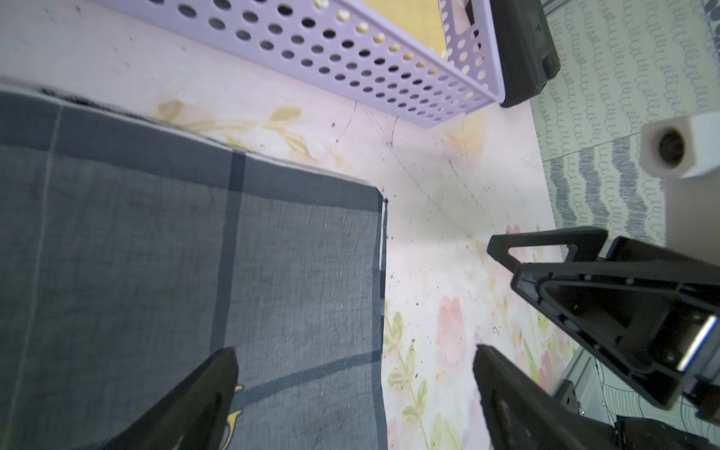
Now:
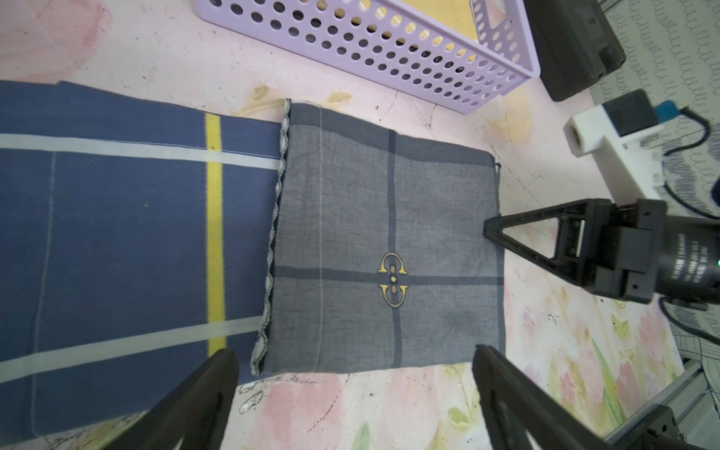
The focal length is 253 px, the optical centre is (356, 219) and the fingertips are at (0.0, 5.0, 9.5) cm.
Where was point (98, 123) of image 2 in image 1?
out of view
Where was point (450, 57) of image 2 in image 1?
[420, 75]
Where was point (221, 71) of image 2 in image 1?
[97, 77]
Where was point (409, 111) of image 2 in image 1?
[369, 127]
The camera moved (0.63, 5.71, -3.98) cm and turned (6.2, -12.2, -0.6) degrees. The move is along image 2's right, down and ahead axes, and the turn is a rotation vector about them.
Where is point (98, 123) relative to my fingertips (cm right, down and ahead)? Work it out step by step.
In image 1: out of view, so can't triangulate
Estimated depth ≈ 15.3 cm
Right of the camera ≈ -15.7 cm
Down from the camera ≈ -5.4 cm
Offset = (right, down, depth) − fingertips = (-15.7, -5.4, 15.3) − (0.0, 5.0, 9.5) = (-15.7, -10.4, 5.8) cm
Is that point where the fingertips would close? no
